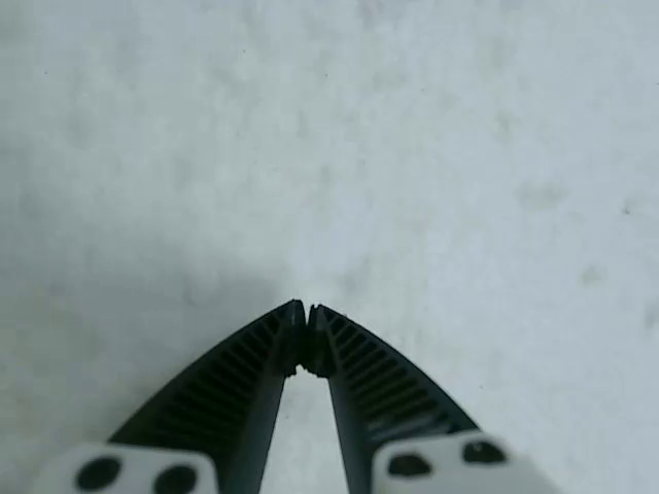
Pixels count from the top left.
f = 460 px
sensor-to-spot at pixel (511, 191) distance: 19.3 centimeters
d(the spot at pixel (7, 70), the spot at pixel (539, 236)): 20.1 centimeters
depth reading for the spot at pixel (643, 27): 21.1 centimeters
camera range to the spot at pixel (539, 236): 19.7 centimeters
